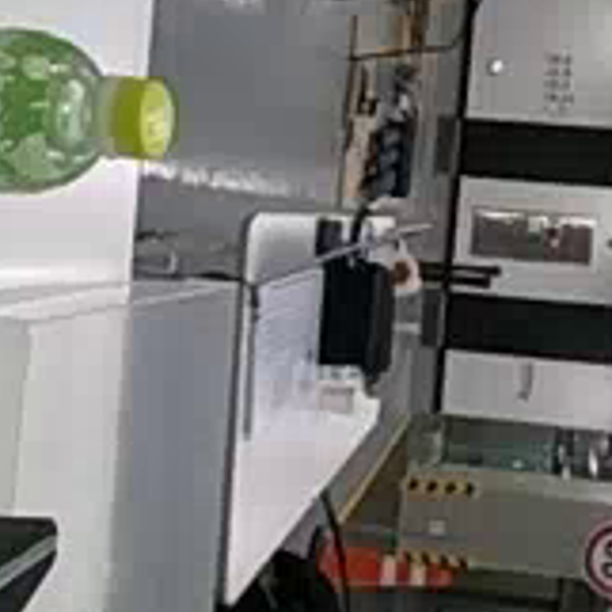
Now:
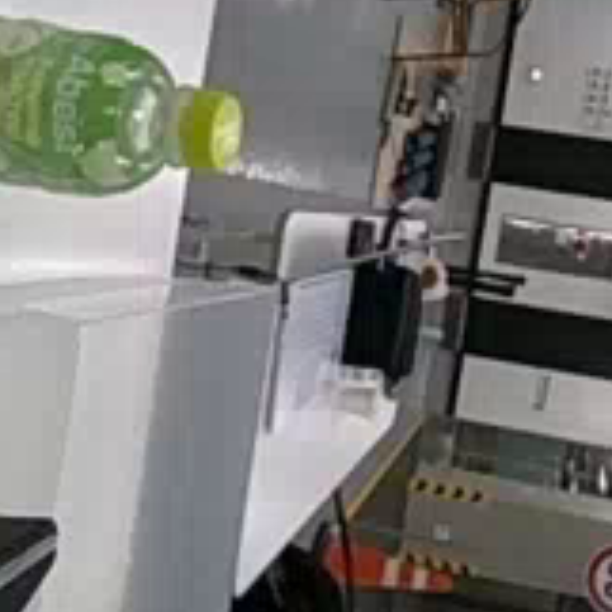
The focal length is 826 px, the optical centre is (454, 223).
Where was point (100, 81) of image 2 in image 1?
[24, 75]
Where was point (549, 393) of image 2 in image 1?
[533, 381]
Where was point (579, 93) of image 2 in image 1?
[541, 81]
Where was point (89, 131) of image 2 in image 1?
[16, 126]
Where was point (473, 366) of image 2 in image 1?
[456, 361]
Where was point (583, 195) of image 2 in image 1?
[552, 183]
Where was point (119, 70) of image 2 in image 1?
[43, 63]
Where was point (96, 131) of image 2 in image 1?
[24, 125]
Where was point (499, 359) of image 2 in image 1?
[481, 351]
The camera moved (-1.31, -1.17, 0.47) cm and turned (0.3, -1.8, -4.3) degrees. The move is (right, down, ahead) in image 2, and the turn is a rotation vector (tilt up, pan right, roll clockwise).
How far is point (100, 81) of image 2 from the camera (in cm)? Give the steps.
Match in image 1: (24, 75)
Lens distortion: small
Without the rotation = (24, 75) rotated by (-0.3, 1.8, 4.3) degrees = (69, 51)
Disparity in x = 69 - 100 = -31 px
Pixels from centre = 69 - 454 = -385 px
Depth = (focal length * move right - pixels from centre * move ahead) / disparity = (826 * (-1.31) - (-385) * 0.47) / (-31) = (-1082.06 - (-180.95)) / (-31) = -901.11 / (-31) = 29.1 cm
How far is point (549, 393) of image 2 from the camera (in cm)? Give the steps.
Match in image 1: (533, 381)
Lens distortion: small
Without the rotation = (533, 381) rotated by (-0.3, 1.8, 4.3) degrees = (547, 392)
Disparity in x = 547 - 549 = -2 px, too small to triangulate
Estimated depth ≈ 781.7 cm
